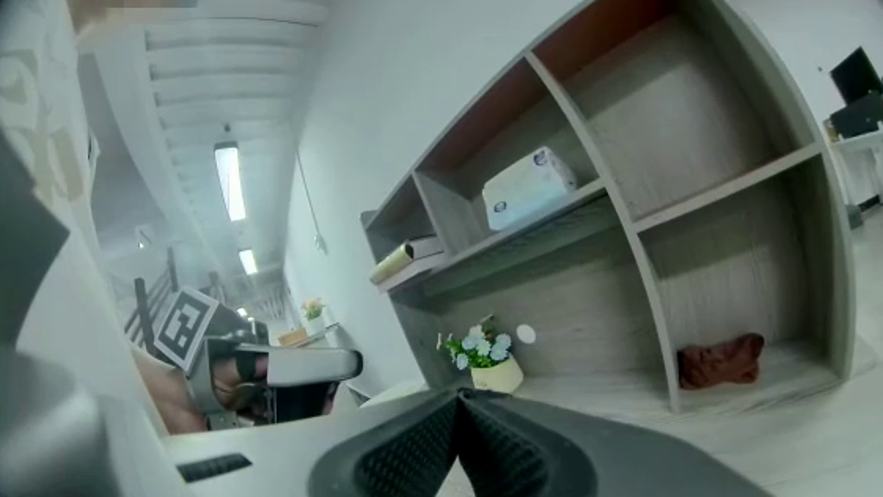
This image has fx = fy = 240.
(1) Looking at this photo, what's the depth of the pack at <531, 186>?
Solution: 33.9 centimetres
